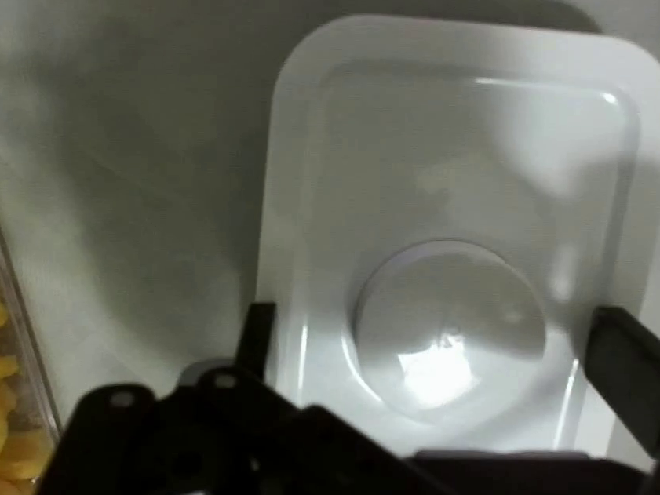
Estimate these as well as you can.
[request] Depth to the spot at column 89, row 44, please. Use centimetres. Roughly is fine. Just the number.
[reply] 18
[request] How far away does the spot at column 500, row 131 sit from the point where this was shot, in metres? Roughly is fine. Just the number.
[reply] 0.16
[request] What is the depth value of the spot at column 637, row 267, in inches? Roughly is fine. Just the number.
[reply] 7
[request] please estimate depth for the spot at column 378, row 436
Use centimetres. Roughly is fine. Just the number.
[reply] 19
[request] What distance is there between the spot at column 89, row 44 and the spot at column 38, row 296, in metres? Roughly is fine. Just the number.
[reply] 0.09
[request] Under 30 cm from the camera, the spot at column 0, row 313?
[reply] Yes
